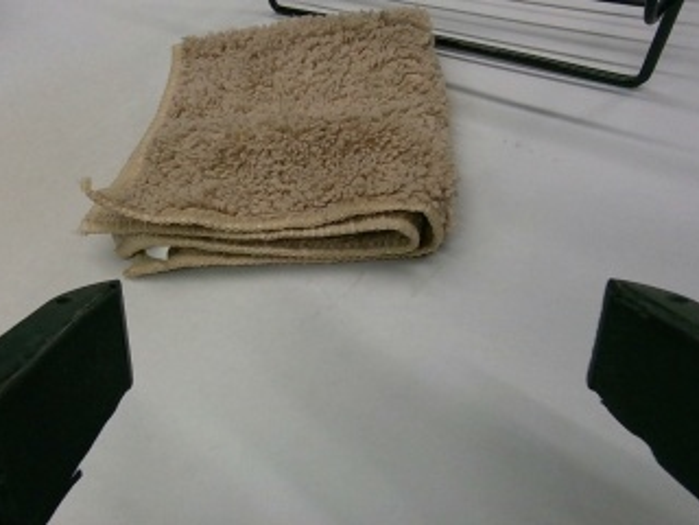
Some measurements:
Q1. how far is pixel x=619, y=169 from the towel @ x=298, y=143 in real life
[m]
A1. It's about 0.111 m.

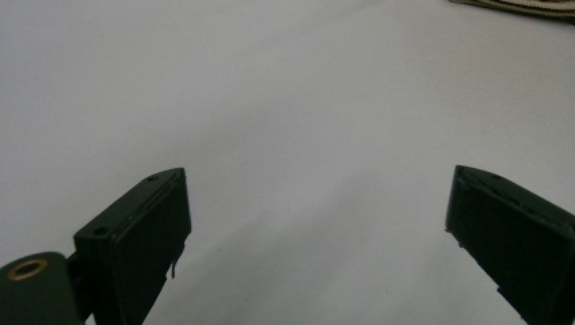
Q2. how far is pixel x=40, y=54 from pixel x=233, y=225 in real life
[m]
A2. It's about 0.184 m.

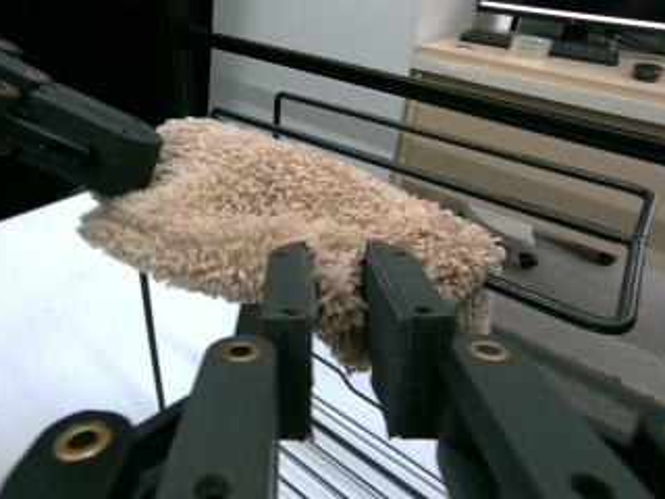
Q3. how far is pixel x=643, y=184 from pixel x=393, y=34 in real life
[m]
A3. It's about 0.754 m.

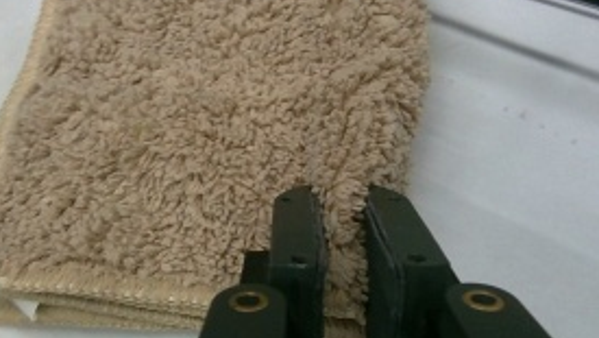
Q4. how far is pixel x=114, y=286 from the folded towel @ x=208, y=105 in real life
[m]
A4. It's about 0.057 m.

